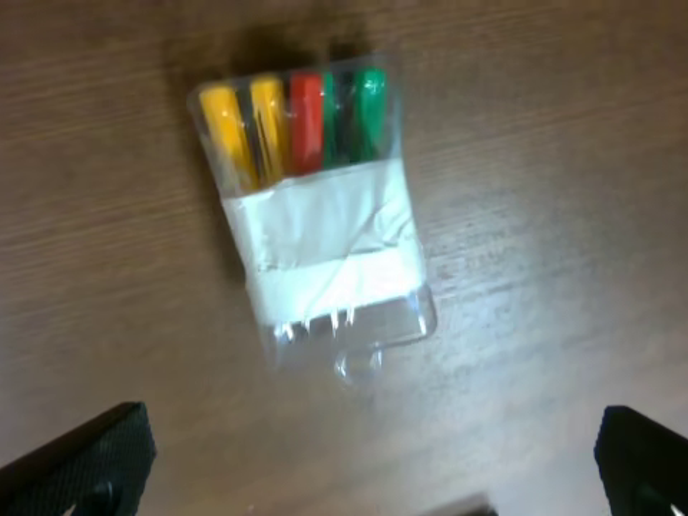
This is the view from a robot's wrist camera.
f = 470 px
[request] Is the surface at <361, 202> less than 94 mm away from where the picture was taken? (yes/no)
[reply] no
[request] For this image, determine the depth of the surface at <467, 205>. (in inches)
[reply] 8.0 in
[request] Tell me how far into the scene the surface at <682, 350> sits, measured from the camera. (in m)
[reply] 0.273 m
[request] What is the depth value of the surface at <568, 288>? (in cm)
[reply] 23.5 cm
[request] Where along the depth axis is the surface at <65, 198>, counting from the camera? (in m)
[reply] 0.169 m
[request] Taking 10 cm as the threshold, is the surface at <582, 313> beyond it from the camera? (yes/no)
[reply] yes
